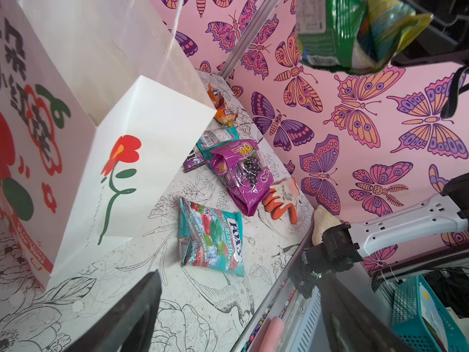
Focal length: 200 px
If the robot picked up the orange glove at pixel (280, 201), which horizontal direction would it need to carry it to reach the red flower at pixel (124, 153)?
left
If someone dragged the red flower to the orange glove, would that drag bring the object closer to the camera or farther from it?
farther
Reply with right or left: which side of the red flower is the purple grape bag at pixel (237, 163) on in the image?
right
